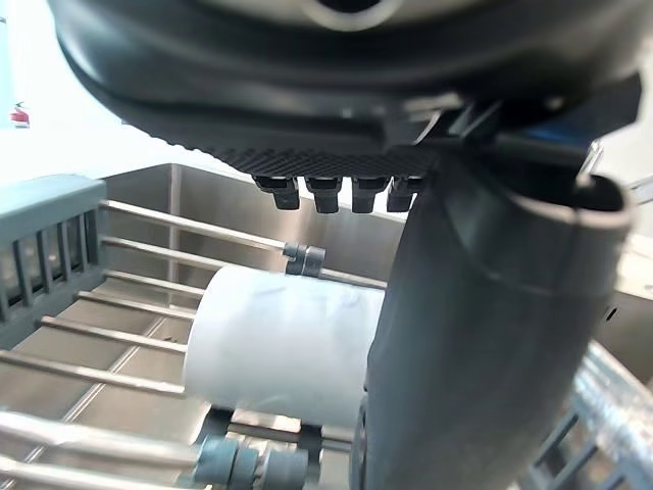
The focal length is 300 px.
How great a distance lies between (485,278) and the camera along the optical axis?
4.7 cm

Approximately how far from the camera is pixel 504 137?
4.6cm

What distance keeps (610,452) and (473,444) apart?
0.531 ft

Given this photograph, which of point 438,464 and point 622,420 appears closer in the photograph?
point 438,464

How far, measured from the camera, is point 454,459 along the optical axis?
62 mm

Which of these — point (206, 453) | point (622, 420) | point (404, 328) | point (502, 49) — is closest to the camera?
point (502, 49)

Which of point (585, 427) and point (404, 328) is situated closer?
point (404, 328)

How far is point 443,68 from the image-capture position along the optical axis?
4.0 centimetres

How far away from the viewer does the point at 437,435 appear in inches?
2.41

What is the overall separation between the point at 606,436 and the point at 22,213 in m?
0.34

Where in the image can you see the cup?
(286, 342)

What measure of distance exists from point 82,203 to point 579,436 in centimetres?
34.7

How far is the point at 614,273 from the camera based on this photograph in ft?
0.14

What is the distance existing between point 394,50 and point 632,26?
0.095ft

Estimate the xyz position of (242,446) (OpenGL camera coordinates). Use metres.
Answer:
(-0.033, -0.062, -0.101)

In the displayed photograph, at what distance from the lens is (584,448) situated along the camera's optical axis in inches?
6.57

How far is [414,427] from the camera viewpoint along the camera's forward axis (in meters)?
0.06

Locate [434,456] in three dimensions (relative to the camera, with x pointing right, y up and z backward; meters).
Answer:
(0.020, -0.041, -0.064)
